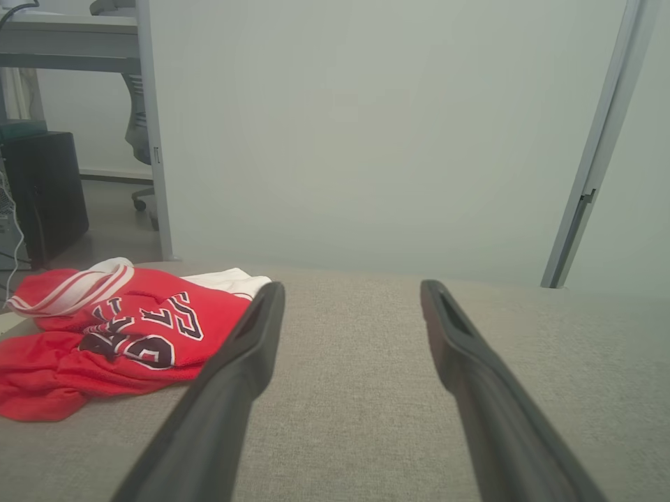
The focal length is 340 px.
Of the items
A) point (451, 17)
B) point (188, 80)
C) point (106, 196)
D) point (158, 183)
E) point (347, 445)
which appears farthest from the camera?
point (106, 196)

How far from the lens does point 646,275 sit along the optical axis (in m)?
0.830

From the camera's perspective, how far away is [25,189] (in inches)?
49.22

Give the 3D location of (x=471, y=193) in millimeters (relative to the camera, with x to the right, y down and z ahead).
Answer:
(317, -135, 787)

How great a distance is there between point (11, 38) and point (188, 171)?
1.560ft

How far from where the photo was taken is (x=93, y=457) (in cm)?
23.3

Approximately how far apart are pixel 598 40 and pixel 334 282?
734 millimetres

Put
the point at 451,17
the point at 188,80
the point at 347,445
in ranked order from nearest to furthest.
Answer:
the point at 347,445 → the point at 451,17 → the point at 188,80

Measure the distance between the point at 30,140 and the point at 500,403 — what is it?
5.589 ft

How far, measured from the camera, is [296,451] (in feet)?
0.791

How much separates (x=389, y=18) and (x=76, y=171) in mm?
1566

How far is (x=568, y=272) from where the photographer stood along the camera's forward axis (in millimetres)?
849

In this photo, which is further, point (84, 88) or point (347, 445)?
point (84, 88)

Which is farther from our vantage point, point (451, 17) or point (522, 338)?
point (451, 17)

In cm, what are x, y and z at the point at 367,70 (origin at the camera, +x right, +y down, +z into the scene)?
(6.7, -37.2, 71.4)

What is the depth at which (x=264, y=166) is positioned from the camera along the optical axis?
79.8 centimetres

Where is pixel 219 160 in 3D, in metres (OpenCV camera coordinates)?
(-0.261, -0.204, 0.802)

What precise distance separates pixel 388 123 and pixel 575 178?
45.4 centimetres

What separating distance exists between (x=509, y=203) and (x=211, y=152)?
0.697 meters

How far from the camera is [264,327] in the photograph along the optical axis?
0.082 meters

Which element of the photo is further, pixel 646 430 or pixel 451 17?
pixel 451 17

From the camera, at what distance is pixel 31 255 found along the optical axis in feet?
4.301

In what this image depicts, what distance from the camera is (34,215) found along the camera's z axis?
131.2 cm
